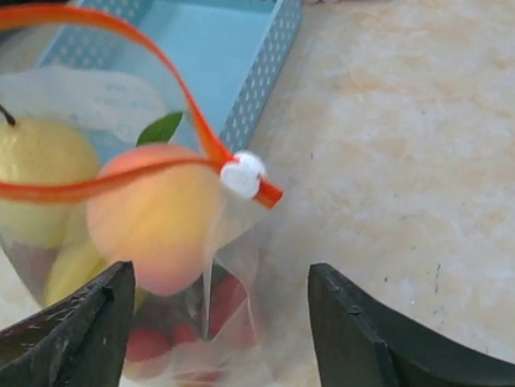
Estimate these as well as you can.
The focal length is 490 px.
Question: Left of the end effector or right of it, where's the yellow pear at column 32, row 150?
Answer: Left

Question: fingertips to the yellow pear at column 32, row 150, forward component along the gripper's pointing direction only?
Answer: 11.6 centimetres

